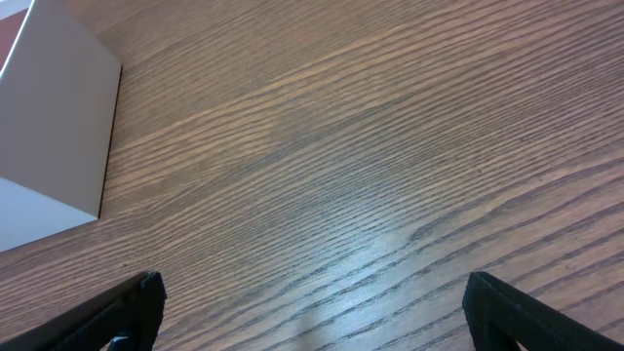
### whats the distance gripper tips -> the box seen at [61, 69]
Answer in cm.
It's 28 centimetres.

